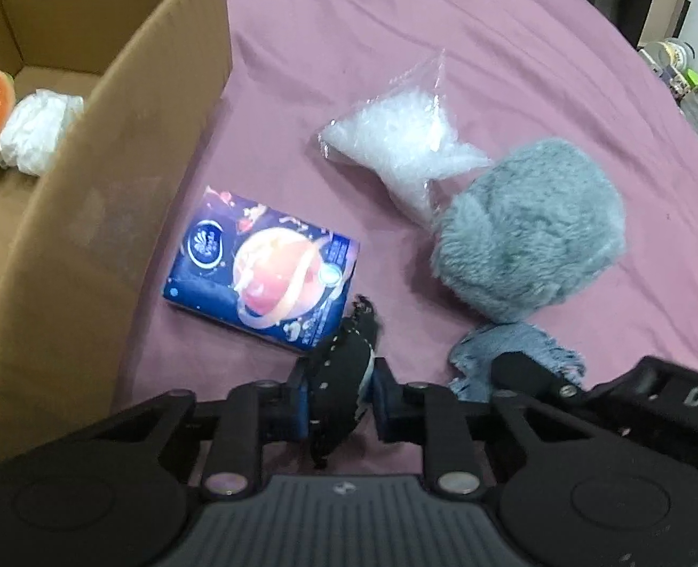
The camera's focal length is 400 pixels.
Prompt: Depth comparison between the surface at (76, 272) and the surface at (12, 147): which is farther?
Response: The surface at (12, 147)

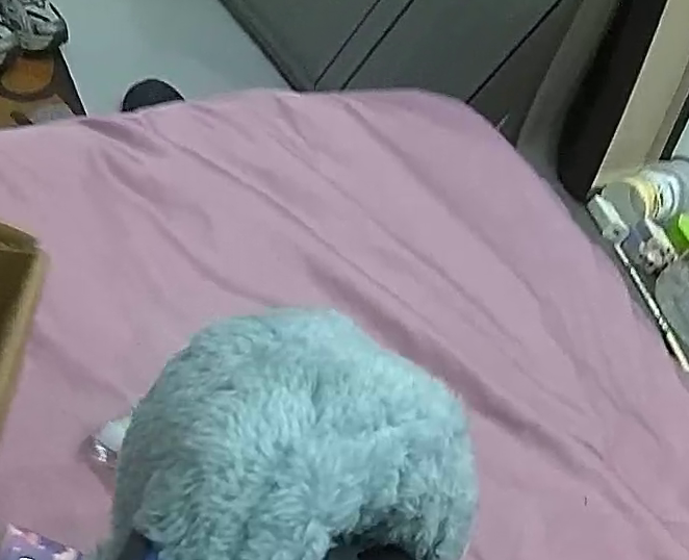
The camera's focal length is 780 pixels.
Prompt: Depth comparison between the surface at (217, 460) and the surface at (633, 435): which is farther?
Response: The surface at (633, 435)

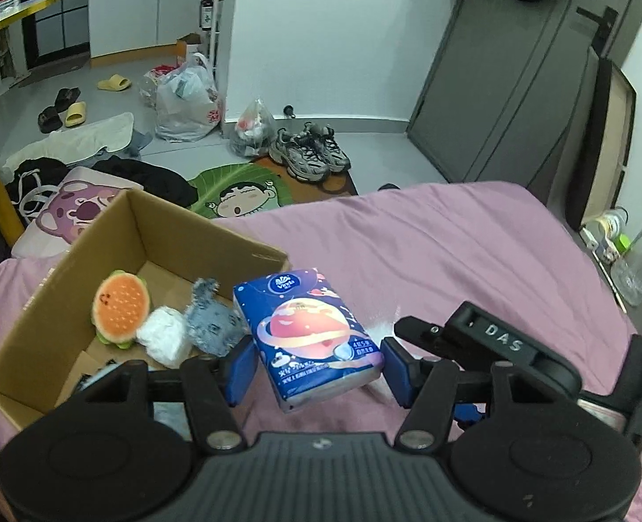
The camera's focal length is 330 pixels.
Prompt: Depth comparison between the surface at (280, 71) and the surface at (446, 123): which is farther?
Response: The surface at (446, 123)

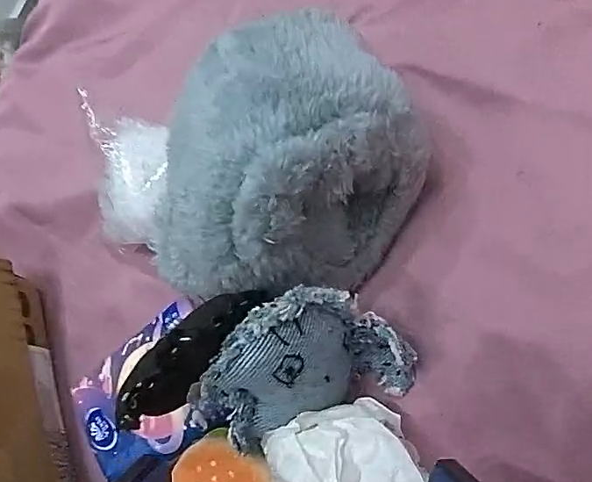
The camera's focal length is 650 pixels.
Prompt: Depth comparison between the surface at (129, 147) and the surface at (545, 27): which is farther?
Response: The surface at (129, 147)

